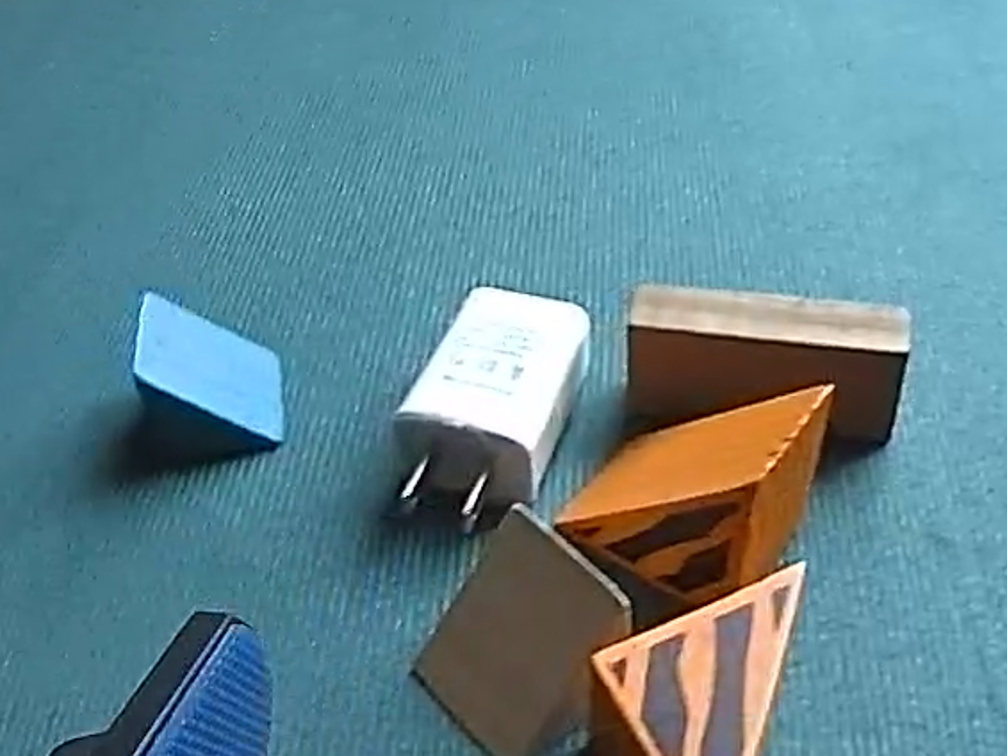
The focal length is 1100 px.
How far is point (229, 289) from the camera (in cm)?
27.4
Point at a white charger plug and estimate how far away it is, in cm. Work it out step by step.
Location: (492, 384)
Edges: (416, 378), (565, 428)
Apparent size = sqrt((565 - 416)^2 + (428 - 378)^2) = 157 px
Real size: about 3.2 cm
Depth = focal length * real size / apparent size = 1100 * 3.2 / 157 = 22.4 cm
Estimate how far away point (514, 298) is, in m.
0.240
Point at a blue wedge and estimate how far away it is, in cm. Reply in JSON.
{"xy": [209, 377], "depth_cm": 22.8}
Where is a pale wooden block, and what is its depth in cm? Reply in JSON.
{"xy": [515, 660], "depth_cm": 18.2}
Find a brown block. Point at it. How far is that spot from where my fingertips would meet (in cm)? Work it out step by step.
Where the fingertips would meet: at (637, 612), depth: about 13.1 cm
Brown block: at (760, 353), depth: about 22.7 cm
Ahead = object depth - fingertip depth = 22.7 - 13.1 = 9.6 cm
Right of the fingertips: about 2.5 cm
Down from the fingertips: about -2.9 cm
Distance = sqrt(ahead^2 + right^2 + down^2) = sqrt(9.6^2 + 2.5^2 + (-2.9)^2) = 10.3 cm
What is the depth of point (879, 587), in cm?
21.0
